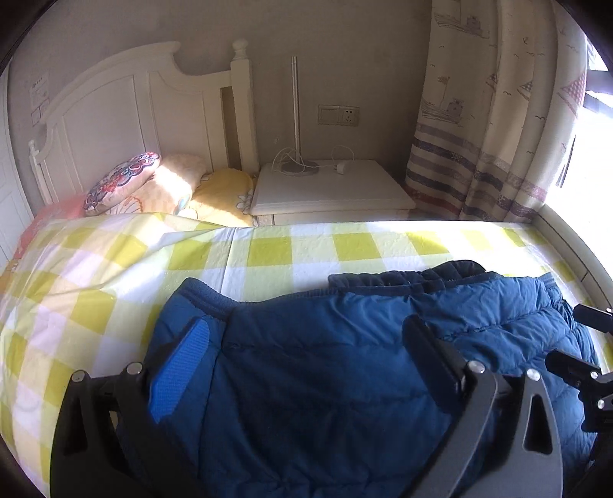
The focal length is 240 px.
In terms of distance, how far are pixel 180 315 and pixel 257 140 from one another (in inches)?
35.27

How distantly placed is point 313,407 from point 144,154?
97.3 centimetres

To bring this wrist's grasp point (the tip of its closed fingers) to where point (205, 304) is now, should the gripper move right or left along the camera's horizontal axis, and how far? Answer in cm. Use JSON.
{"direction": "left", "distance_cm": 8.1}

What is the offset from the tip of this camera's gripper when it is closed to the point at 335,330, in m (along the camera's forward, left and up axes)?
(0.027, -0.021, -0.020)

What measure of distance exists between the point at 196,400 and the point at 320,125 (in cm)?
99.3

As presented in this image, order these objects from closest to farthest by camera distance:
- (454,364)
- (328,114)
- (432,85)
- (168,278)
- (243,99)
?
(454,364), (168,278), (432,85), (243,99), (328,114)

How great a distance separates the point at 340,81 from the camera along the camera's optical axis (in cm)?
75.2

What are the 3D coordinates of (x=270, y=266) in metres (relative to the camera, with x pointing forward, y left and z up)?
(0.283, 0.043, -0.017)

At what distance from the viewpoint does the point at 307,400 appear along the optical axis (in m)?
0.123

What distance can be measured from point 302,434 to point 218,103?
38.83 inches

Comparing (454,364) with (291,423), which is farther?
(291,423)

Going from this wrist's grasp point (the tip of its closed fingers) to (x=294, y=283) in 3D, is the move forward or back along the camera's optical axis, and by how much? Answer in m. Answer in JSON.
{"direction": "forward", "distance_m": 0.131}

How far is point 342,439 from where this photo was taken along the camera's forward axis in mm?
105

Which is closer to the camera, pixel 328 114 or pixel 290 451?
pixel 290 451

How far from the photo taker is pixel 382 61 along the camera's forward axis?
679 millimetres

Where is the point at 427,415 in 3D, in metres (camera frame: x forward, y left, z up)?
(0.111, -0.079, -0.106)

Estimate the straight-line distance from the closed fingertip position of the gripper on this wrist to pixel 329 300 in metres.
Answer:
0.050

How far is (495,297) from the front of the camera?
6.40 inches

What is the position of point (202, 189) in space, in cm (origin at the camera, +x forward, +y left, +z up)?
(77.8, 37.6, 22.7)

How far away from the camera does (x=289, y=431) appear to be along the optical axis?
10.9 cm

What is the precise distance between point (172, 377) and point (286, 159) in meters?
0.948

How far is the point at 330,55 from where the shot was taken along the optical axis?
67.1 cm

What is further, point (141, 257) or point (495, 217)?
point (495, 217)

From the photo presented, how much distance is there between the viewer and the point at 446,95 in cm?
54.3

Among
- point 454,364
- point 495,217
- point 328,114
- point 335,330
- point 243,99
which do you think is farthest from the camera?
point 328,114

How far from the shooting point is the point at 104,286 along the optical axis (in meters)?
0.216

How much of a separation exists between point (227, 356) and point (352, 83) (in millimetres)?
997
